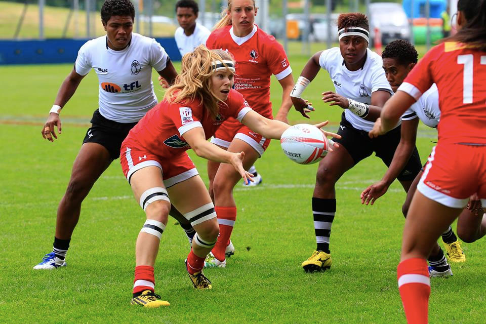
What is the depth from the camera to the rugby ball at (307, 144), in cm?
1007.0
